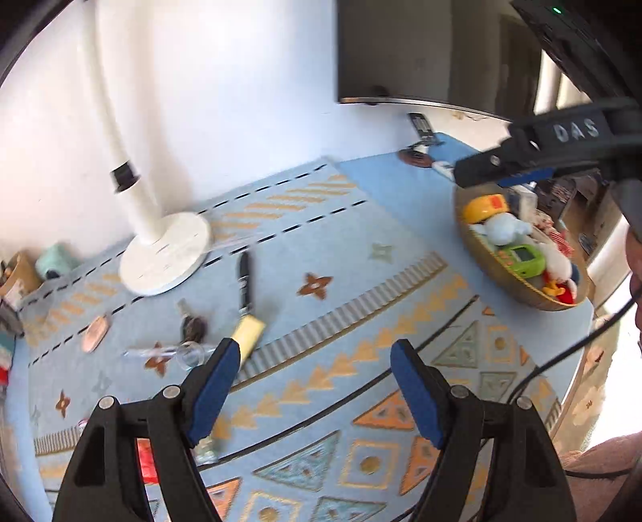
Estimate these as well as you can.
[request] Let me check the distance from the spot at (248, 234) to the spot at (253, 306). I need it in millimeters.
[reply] Roughly 125 millimeters.
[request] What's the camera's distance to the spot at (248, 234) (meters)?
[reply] Roughly 0.359 meters.
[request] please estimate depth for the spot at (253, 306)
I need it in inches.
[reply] Roughly 11.2 inches.
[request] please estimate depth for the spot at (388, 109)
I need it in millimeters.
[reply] Roughly 438 millimeters.
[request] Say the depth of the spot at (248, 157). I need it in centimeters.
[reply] Roughly 41.7 centimeters.
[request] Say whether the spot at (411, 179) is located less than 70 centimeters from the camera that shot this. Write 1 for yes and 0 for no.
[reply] 1
